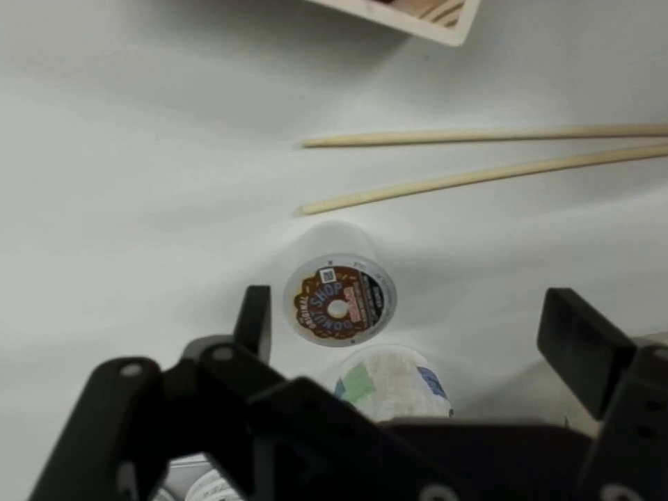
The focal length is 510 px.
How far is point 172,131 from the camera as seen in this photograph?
0.744ft

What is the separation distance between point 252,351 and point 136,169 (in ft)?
0.484

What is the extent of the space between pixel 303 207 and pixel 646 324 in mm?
206

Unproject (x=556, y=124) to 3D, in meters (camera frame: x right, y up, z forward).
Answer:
(0.100, 0.057, 0.236)

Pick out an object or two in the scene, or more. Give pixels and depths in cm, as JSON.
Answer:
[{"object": "cups", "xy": [392, 383], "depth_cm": 26.2}]

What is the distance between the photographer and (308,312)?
0.223 metres

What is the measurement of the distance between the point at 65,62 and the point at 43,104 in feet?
0.072

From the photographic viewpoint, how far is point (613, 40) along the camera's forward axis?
0.722 feet

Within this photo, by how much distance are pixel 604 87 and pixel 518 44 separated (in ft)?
0.145

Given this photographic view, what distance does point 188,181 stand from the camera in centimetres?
23.9

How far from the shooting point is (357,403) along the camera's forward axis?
0.256 metres

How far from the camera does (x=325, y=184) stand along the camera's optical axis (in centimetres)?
24.3

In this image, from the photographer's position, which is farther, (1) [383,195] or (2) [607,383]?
(1) [383,195]

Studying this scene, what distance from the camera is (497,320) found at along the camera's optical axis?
28.9 cm

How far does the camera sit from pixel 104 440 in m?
0.086

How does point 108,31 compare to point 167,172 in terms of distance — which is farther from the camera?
point 167,172

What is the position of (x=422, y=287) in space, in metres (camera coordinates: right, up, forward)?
(0.047, -0.020, 0.275)

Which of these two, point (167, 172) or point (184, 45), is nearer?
point (184, 45)
